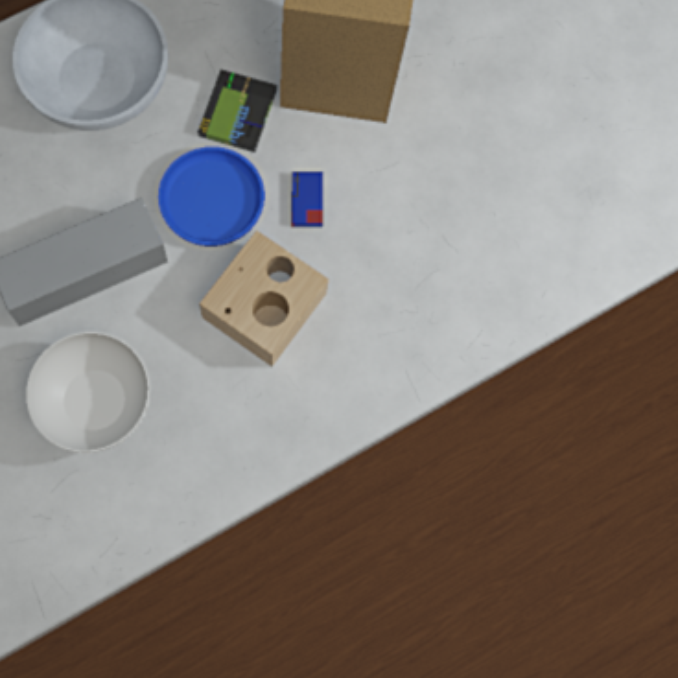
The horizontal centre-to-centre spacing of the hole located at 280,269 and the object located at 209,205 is 10.4 cm.
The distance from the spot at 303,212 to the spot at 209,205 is 8.9 cm.
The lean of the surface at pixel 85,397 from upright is 90°.
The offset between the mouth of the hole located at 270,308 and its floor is 4.2 cm.
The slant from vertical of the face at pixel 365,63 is 0°.
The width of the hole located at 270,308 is 3.3 cm.
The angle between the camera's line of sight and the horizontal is 74°.
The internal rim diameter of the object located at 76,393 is 10.3 cm.
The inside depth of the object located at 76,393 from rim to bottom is 3.5 cm.
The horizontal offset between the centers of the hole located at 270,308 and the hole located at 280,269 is 3.8 cm.
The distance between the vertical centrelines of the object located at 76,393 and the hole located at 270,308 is 17.3 cm.
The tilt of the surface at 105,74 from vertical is 90°.
